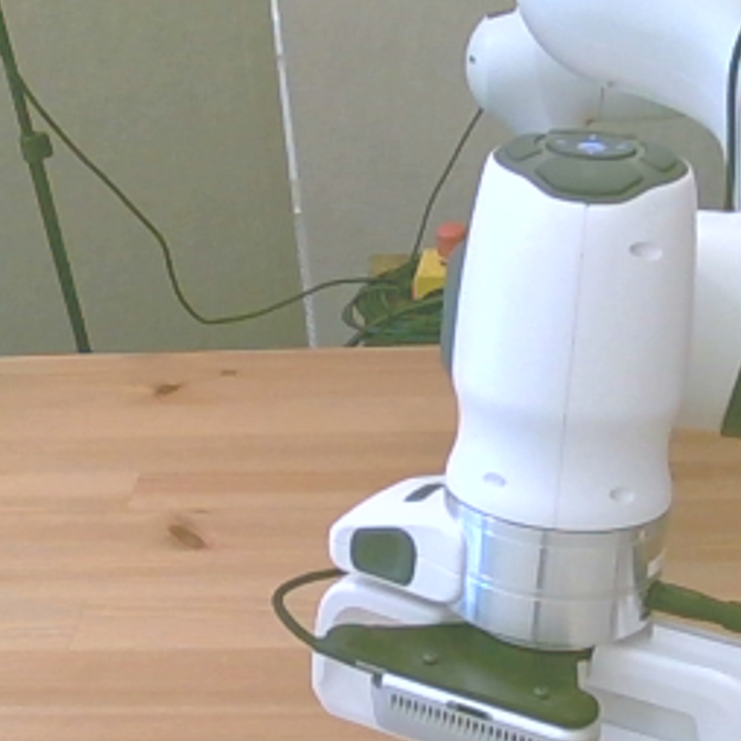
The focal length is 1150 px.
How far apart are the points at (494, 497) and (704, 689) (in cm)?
10.5
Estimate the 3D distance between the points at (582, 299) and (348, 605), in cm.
17.8
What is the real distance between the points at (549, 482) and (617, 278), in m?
0.076
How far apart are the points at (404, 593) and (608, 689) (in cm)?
8.8
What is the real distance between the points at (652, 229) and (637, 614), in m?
0.145
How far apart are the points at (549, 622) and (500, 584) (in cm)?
2.3
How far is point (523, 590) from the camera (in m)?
0.416
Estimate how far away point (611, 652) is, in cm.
43.5
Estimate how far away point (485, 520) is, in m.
0.417
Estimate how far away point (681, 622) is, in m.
0.434
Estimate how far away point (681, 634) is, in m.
0.434
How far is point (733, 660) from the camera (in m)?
0.421
